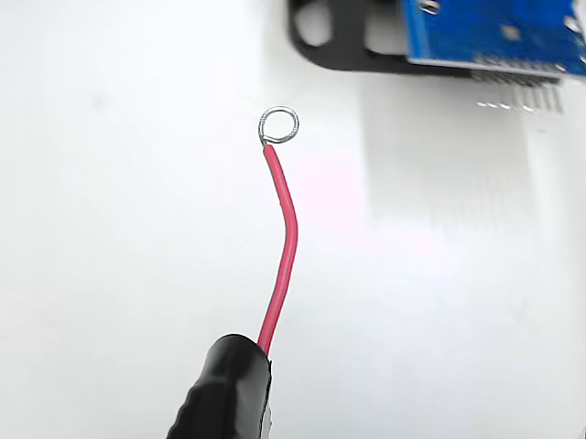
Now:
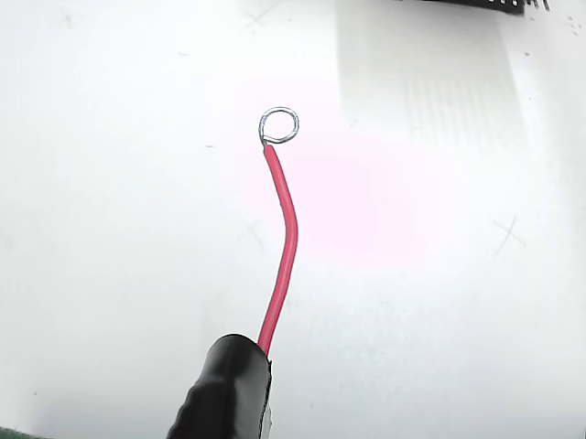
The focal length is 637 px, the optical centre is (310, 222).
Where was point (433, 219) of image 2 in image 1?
[446, 304]
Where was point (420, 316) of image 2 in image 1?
[432, 397]
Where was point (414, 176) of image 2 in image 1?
[430, 262]
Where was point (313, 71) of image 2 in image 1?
[336, 156]
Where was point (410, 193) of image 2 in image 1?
[426, 280]
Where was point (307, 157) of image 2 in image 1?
[330, 247]
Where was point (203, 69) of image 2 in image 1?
[230, 155]
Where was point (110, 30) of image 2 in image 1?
[137, 110]
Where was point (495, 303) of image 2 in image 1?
[500, 381]
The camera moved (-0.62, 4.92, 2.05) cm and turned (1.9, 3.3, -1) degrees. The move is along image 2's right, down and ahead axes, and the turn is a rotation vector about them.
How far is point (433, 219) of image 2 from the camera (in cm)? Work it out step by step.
In image 1: (446, 304)
Lens distortion: small
With the camera's turn undone = (446, 304) rotated by (-1.9, -3.3, 1) degrees = (407, 327)
Parallax in y = 327 − 219 = 108 px
Pixels from centre = 327 − 222 = 105 px
Depth = (focal length × move down − pixels from centre × move ahead) / parallax = (637 × 4.92 − 105 × 2.05) / 108 = (3134.04 − 215.25) / 108 = 2918.79 / 108 = 27.0 cm
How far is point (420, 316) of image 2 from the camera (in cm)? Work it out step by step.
In image 1: (432, 397)
Lens distortion: too large to triangulate
Depth by eye ≈ 24.2 cm
